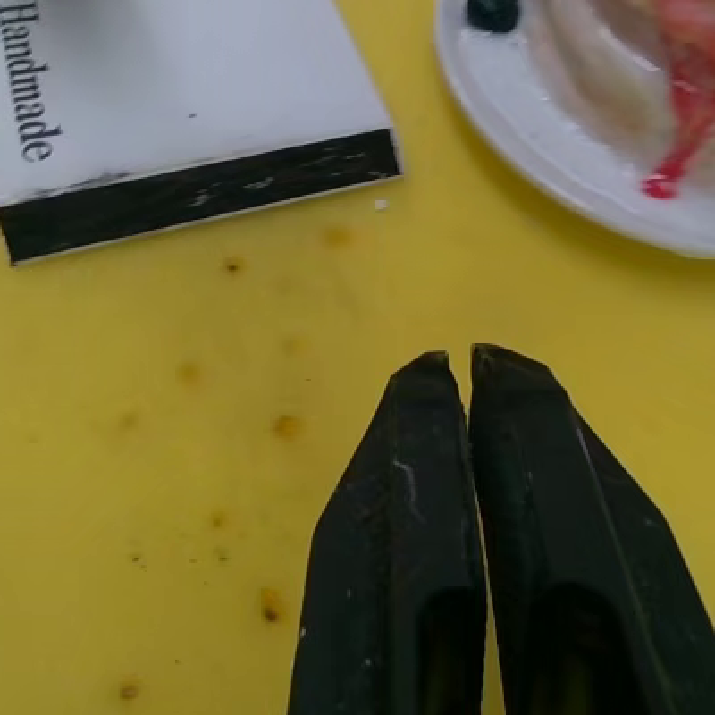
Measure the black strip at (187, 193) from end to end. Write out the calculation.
Actual size ≈ 8.3 cm
Edge pixels: (4, 235), (394, 146)
Size in the image = sqrt((394 - 4)^2 + (235 - 146)^2) = 400 px
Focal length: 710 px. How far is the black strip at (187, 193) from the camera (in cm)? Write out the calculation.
Distance = focal length * actual size / size in the image = 710 * 8.3 / 400 = 14.7 cm
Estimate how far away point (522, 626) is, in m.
0.063
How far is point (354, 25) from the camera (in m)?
0.187
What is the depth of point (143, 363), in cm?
13.5
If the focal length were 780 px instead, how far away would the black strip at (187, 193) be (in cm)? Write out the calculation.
Distance = focal length * actual size / size in the image = 780 * 8.3 / 400 = 16.2 cm
